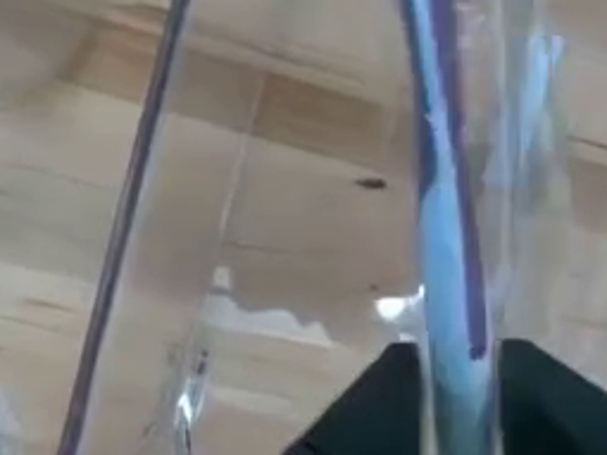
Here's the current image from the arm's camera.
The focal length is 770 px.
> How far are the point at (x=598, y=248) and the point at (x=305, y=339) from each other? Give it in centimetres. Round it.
Roughly 8 centimeters
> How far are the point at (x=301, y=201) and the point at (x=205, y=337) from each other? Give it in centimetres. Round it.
Roughly 4 centimeters
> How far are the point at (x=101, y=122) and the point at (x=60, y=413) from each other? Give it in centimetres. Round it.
Roughly 7 centimeters
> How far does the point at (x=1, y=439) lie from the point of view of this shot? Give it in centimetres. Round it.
Roughly 19 centimeters
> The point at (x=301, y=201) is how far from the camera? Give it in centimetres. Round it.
Roughly 19 centimeters
